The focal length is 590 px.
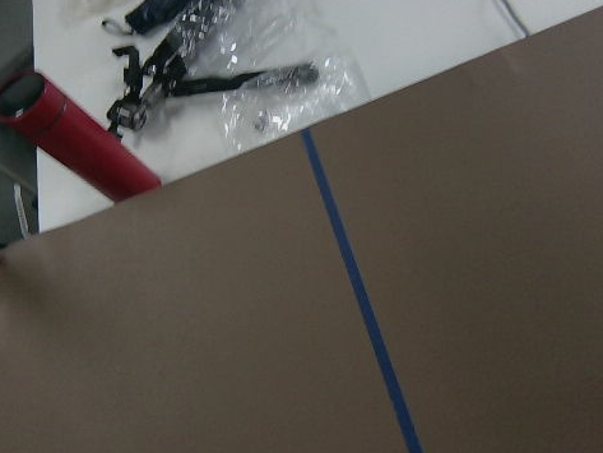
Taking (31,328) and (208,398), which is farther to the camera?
(31,328)

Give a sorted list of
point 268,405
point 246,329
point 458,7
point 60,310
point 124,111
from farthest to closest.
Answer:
point 124,111
point 458,7
point 60,310
point 246,329
point 268,405

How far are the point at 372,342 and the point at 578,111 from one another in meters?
0.269

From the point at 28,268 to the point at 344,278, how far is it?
0.347 metres

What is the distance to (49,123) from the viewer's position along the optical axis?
0.597 meters

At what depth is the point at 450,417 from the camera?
17.73 inches

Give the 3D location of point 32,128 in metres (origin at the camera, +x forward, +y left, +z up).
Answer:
(0.592, 0.270, 0.099)

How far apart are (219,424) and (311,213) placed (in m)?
0.202

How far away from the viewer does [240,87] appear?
76.8 cm

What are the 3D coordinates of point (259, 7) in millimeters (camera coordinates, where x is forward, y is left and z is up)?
(818, 59, 305)

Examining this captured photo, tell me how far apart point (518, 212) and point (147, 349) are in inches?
13.84

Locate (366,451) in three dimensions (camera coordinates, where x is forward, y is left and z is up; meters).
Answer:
(0.459, -0.050, -0.172)

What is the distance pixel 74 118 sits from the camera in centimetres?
61.9

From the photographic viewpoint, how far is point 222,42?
2.666 feet

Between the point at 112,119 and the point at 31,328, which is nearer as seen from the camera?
the point at 31,328

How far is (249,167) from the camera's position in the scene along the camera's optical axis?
0.598 meters

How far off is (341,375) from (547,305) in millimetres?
171

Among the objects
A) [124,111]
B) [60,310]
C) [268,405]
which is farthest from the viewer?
[124,111]

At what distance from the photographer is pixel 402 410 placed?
46.3 cm

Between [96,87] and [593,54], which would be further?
[96,87]

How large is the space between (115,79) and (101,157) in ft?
0.840

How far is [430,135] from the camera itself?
55.1 centimetres

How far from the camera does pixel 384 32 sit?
0.748m
